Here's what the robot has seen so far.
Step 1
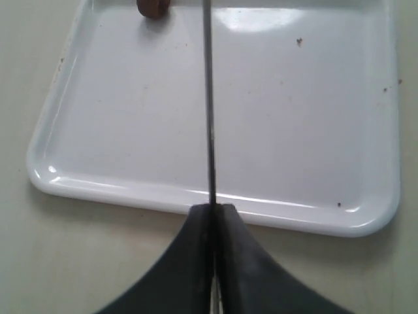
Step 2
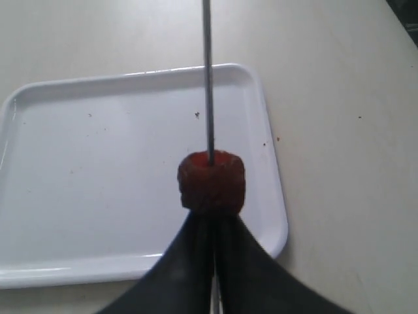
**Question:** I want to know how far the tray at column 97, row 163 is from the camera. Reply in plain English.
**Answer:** Roughly 29.2 centimetres.

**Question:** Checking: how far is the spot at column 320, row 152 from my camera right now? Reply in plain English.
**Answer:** The depth is 28.1 centimetres.

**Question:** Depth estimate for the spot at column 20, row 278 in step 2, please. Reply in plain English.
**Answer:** 24.8 centimetres.

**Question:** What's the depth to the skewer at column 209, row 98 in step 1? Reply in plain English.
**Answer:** The depth is 24.1 centimetres.

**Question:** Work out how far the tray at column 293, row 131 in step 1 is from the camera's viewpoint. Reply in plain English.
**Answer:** About 22.5 centimetres.

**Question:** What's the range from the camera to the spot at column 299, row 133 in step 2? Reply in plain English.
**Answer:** Maybe 29.0 centimetres.

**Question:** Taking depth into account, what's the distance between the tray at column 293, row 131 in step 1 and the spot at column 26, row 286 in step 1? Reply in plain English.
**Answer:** roughly 21.2 centimetres

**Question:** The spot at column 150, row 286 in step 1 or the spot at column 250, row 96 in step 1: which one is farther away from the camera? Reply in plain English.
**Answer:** The spot at column 250, row 96 in step 1 sits farther back.

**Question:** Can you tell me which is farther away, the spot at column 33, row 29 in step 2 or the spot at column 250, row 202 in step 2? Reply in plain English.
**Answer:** The farther one is the spot at column 33, row 29 in step 2.

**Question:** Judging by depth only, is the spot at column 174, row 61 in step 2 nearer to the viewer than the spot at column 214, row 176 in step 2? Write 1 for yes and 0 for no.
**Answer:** 0

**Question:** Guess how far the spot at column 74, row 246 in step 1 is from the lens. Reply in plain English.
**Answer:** Depth: 22.4 centimetres.

